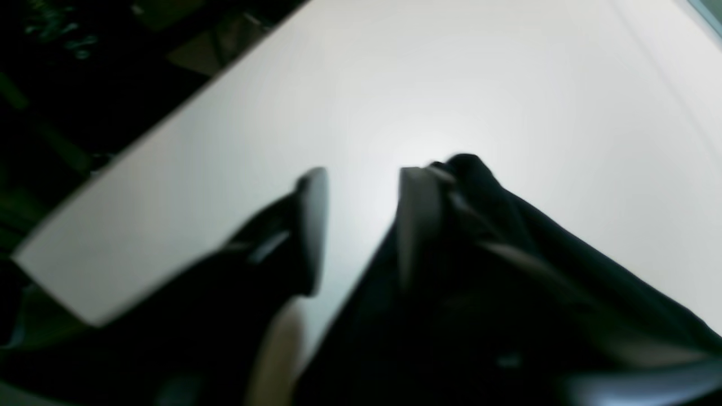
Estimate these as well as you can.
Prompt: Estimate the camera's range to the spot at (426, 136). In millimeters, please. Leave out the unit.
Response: 237

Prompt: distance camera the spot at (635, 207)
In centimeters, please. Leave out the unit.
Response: 24.5

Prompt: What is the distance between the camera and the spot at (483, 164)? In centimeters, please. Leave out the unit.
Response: 23.3

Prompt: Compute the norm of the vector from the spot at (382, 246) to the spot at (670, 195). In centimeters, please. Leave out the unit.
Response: 25.9

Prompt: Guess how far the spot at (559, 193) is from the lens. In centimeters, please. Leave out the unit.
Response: 23.8

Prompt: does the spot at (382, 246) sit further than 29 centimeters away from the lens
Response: Nope.

